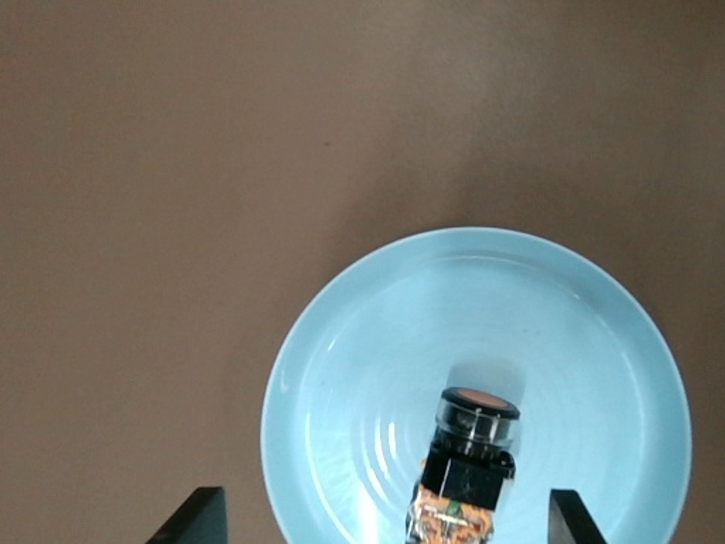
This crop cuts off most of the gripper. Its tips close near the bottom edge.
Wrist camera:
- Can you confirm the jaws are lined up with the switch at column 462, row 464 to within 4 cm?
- yes
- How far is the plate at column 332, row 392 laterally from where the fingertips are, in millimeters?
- left 31 mm
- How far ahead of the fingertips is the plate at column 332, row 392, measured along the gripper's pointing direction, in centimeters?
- 8.9 cm
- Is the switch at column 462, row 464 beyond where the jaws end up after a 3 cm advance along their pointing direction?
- yes
